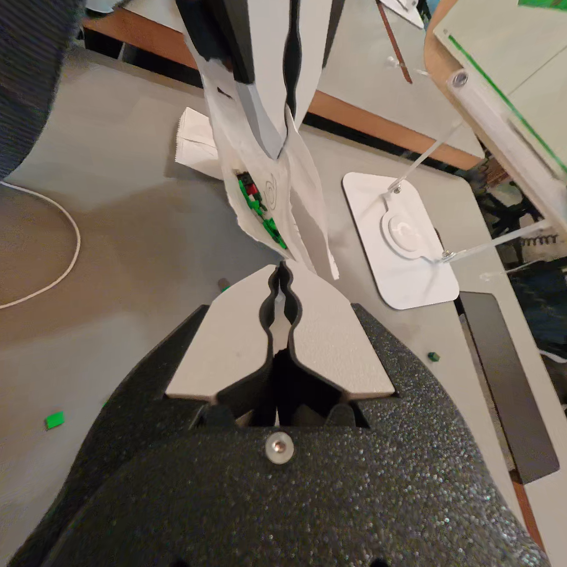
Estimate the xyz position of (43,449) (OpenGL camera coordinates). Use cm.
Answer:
(-16.1, -11.2, -16.0)

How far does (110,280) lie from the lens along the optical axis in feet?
0.682

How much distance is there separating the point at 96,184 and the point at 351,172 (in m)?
0.337

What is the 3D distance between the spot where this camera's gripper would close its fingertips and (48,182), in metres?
0.238

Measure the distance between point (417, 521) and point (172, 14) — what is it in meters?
0.459

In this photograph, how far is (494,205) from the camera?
71.76 inches

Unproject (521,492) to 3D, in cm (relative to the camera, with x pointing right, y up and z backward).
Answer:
(29.6, -25.9, -29.5)

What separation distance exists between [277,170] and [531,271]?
2.103 meters

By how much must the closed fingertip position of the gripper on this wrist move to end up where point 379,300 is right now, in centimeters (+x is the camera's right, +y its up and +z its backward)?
(12.9, -3.2, -17.2)

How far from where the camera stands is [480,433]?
300mm

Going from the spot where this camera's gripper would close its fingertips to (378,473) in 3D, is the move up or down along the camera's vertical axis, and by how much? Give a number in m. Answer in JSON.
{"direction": "down", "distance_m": 0.046}

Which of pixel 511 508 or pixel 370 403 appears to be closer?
pixel 370 403

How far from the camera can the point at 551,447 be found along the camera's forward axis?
0.337 meters

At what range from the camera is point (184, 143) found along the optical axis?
0.275 m

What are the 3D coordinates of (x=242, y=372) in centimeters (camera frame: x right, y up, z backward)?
(-1.2, -2.6, -6.9)

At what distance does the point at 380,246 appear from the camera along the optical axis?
34.8 cm

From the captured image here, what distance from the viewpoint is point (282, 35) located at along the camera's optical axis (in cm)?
12.1

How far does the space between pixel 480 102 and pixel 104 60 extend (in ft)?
1.350

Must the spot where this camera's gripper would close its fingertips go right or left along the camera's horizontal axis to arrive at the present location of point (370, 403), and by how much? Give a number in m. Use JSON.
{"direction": "right", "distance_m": 0.024}

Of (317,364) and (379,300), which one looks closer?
(317,364)

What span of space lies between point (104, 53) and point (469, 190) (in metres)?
0.672

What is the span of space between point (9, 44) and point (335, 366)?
22.9 centimetres

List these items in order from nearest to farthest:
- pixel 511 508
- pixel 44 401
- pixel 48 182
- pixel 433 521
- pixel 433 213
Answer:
1. pixel 433 521
2. pixel 44 401
3. pixel 48 182
4. pixel 511 508
5. pixel 433 213

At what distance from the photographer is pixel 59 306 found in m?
0.189

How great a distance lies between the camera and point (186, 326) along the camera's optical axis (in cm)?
8.5

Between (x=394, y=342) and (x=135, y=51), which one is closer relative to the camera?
(x=394, y=342)

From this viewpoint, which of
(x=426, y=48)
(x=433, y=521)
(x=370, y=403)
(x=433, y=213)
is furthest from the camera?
(x=433, y=213)
